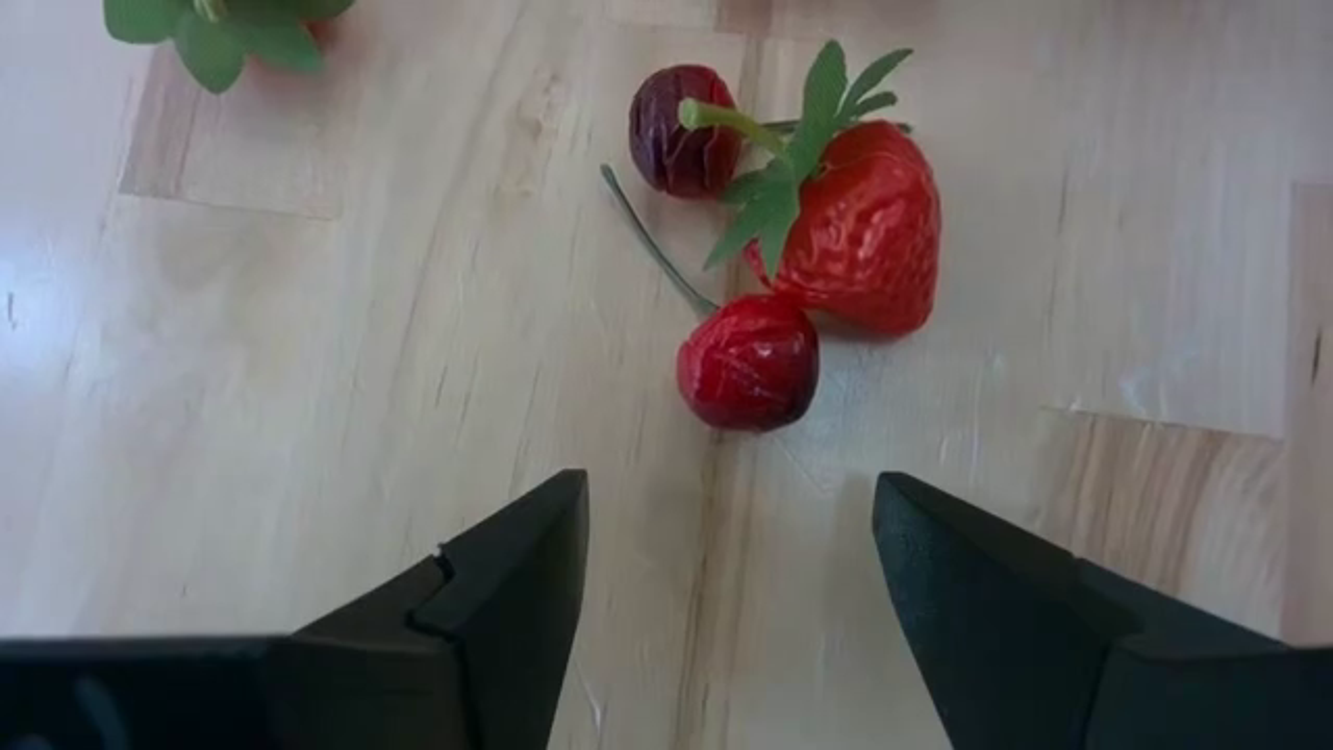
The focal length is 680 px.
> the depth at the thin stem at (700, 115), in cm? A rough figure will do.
9 centimeters.
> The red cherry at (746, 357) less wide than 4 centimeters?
Yes.
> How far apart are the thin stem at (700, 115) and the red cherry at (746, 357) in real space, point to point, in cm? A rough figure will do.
4 centimeters.
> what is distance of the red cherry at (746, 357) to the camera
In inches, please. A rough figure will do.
4 inches.
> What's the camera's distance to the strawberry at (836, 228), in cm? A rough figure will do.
10 centimeters.
